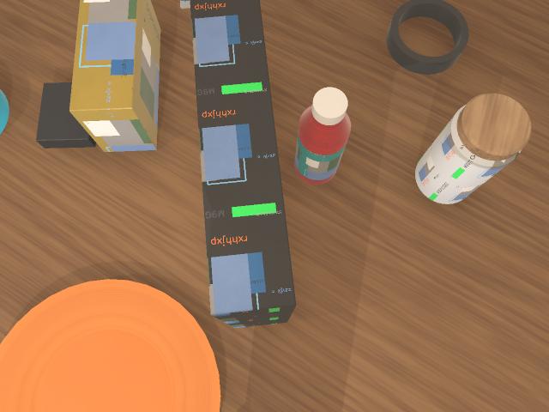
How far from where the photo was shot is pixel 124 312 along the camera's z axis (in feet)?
1.55

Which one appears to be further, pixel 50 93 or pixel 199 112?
pixel 50 93

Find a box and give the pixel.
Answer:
(240, 166)

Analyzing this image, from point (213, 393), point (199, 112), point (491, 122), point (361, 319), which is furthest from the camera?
point (361, 319)

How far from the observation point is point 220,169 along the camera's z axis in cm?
31.9

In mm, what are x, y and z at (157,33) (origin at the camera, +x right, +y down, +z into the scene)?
(-142, -210, 564)

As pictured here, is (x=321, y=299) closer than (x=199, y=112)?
No

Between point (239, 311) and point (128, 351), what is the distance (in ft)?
0.76

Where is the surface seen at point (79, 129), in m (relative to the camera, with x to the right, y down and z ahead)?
(-0.218, -0.086, 0.520)

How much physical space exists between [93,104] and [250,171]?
21.4 centimetres

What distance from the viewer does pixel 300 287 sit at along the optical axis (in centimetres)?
49.1

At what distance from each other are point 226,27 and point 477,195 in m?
0.34

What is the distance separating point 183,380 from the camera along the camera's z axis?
455mm

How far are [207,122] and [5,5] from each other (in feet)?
1.46

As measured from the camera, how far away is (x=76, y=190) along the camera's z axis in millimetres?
522

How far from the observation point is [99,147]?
0.54m

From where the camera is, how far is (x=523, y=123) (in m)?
0.40

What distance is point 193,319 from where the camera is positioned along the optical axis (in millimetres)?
464
